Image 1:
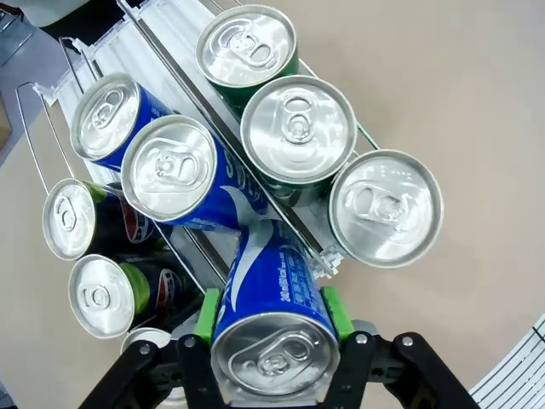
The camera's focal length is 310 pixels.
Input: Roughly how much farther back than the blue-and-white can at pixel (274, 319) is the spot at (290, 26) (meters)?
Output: 0.039 metres.
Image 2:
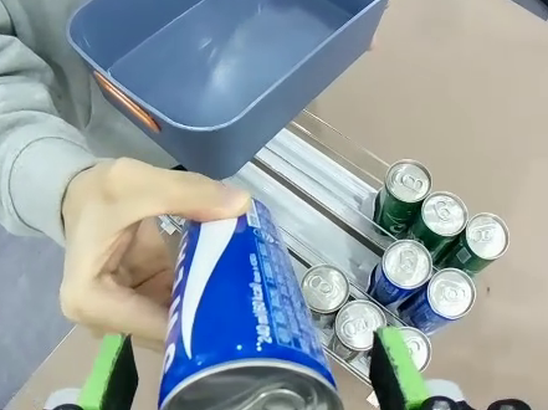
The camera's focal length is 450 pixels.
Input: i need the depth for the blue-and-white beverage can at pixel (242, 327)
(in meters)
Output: 0.113 metres.
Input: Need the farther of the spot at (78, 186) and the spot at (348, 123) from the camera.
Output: The spot at (348, 123).
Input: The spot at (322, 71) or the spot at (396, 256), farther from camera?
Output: The spot at (396, 256).
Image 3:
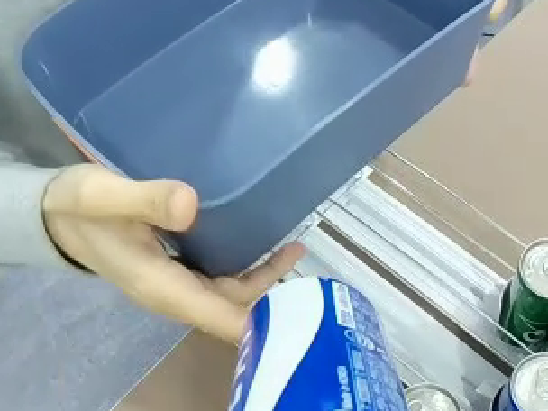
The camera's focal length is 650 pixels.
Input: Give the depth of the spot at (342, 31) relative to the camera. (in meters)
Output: 0.484 metres.
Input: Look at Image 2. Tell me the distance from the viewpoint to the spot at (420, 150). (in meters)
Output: 0.644 metres.
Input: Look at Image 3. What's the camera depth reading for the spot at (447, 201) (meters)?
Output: 0.656 metres.
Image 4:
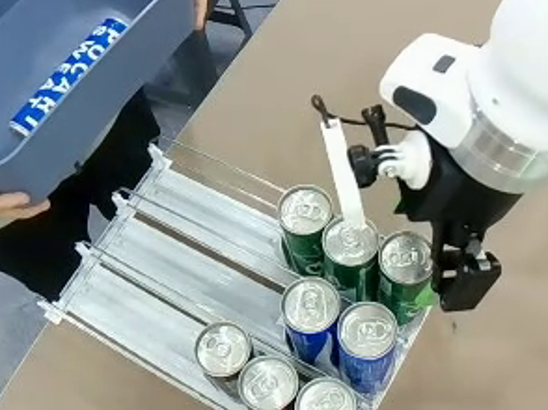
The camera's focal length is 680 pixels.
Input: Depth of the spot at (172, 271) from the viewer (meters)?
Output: 0.752 metres.
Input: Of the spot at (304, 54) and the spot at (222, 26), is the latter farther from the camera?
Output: Yep.
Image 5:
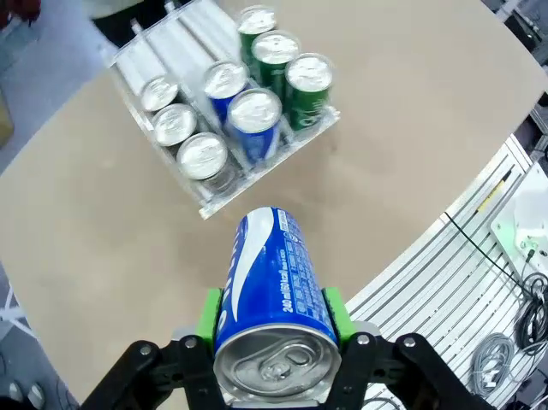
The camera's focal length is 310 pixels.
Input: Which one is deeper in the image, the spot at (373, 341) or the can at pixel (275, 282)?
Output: The can at pixel (275, 282).
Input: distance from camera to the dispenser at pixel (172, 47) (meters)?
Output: 0.480 metres.
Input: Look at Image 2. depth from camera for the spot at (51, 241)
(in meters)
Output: 1.616 metres.
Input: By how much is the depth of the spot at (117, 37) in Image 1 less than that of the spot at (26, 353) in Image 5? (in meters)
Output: 0.935 metres.
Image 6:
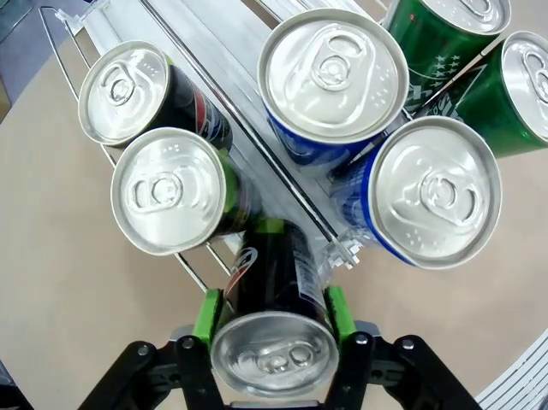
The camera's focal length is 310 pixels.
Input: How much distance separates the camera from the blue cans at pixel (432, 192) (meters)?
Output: 0.093 metres.
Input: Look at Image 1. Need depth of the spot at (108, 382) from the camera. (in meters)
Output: 0.080 metres.
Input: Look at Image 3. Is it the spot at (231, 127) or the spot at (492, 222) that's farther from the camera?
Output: The spot at (492, 222).
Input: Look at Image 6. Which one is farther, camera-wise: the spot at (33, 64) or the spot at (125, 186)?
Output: The spot at (33, 64).
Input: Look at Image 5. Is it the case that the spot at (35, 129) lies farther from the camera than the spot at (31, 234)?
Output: Yep.
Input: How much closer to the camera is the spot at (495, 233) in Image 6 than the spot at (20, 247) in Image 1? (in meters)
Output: 0.086 metres.
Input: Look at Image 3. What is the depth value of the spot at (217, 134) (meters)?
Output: 0.442 metres.
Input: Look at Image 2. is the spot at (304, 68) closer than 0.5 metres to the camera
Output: Yep.
